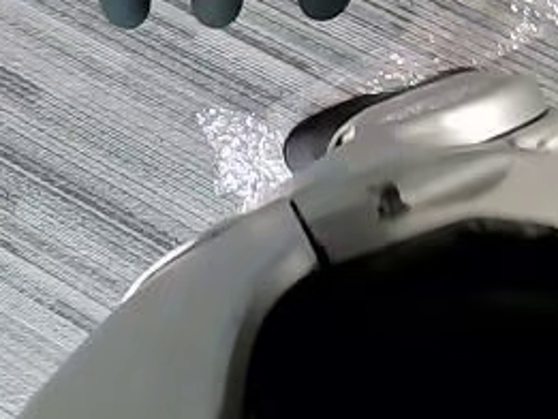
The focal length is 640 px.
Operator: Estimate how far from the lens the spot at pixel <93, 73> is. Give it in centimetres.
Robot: 59.6 cm
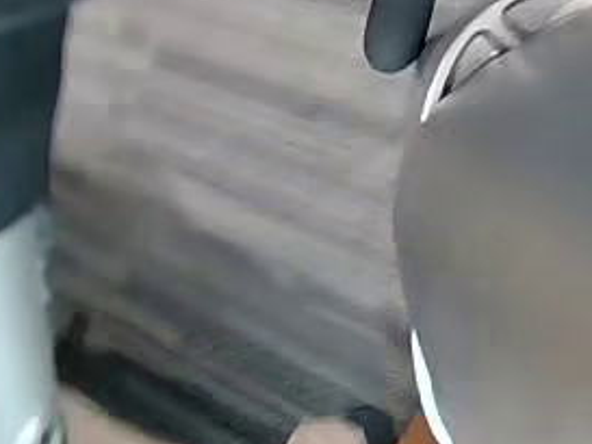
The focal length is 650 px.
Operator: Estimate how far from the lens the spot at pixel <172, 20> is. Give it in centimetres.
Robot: 78.6 cm
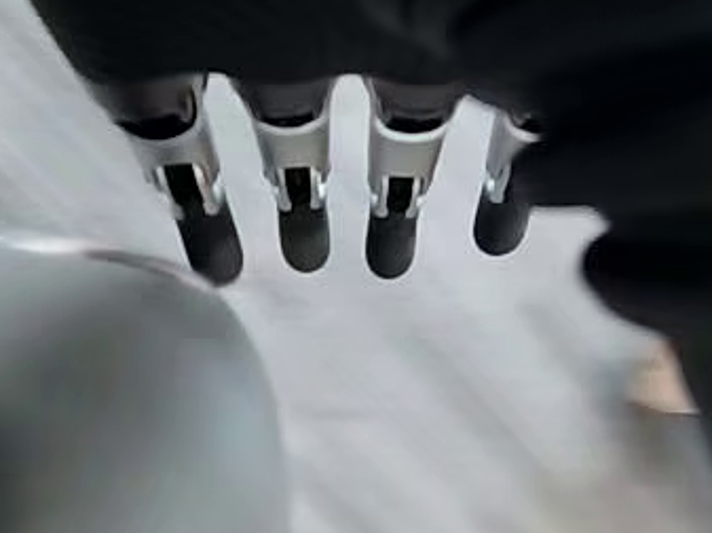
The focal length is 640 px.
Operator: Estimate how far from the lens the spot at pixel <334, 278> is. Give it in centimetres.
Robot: 67.8 cm
